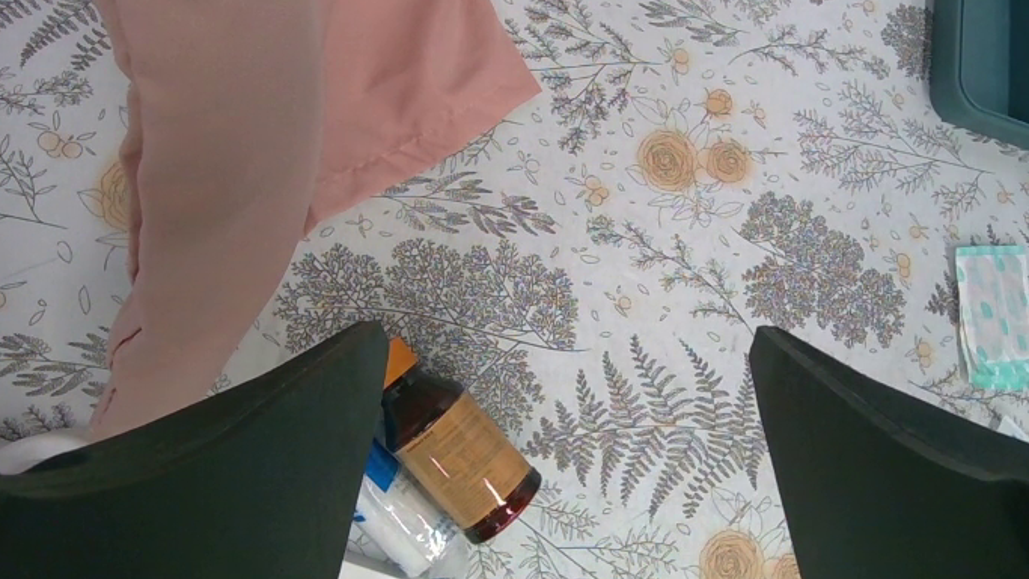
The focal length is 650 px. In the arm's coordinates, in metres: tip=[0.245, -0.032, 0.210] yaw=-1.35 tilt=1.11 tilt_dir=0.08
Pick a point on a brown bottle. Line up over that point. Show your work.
Brown bottle: at (451, 445)
Going straight down, the gripper lands at: (468, 370)
Offset right in the image ≈ -0.011 m
Offset up in the image ≈ -0.034 m
Image right, in the arm's axes = (cos(yaw), sin(yaw)) = (cos(-1.35), sin(-1.35)) = (0.219, -0.976)
Image up, in the arm's axes = (-sin(yaw), cos(yaw)) = (0.976, 0.219)
Move = offset right × image right + offset up × image up = -0.011 × (0.219, -0.976) + (-0.034) × (0.976, 0.219) = (-0.036, 0.003) m
Target = tip + move = (0.245, -0.032) + (-0.036, 0.003) = (0.209, -0.029) m
Distance to move = √((-0.036)² + 0.003²) = 0.036 m
Lined up already (within 0.02 m)? 0.036 ≥ 0.02, so no
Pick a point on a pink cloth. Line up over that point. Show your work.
Pink cloth: at (353, 44)
Going straight down, the gripper lands at: (468, 370)
Offset right in the image ≈ -0.069 m
Offset up in the image ≈ 0.167 m
Image right, in the arm's axes = (cos(yaw), sin(yaw)) = (cos(-1.35), sin(-1.35)) = (0.219, -0.976)
Image up, in the arm's axes = (-sin(yaw), cos(yaw)) = (0.976, 0.219)
Move = offset right × image right + offset up × image up = -0.069 × (0.219, -0.976) + 0.167 × (0.976, 0.219) = (0.148, 0.104) m
Target = tip + move = (0.245, -0.032) + (0.148, 0.104) = (0.393, 0.072) m
Distance to move = √(0.148² + 0.104²) = 0.181 m
Lined up already (within 0.02 m)? 0.181 ≥ 0.02, so no
